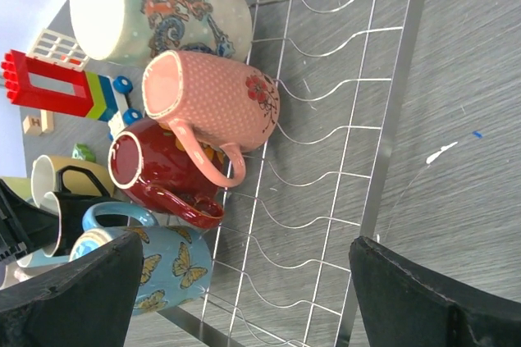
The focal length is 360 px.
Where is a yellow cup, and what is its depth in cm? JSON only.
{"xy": [47, 164], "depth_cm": 52.3}
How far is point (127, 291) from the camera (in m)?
0.133
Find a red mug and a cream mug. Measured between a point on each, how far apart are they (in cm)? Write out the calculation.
Red mug: at (156, 175), depth ~ 33.0 cm
Cream mug: at (125, 29), depth ~ 25.7 cm
Difference across the image ~ 10.2 cm
Depth difference = 33.0 - 25.7 = 7.3 cm
Straight-line distance = sqrt(difference across the image**2 + depth difference**2) = sqrt(10.2**2 + 7.3**2) = 12.5 cm
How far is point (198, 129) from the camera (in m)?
0.290
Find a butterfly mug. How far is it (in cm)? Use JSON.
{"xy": [175, 276], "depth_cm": 33.7}
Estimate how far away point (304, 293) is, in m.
0.365
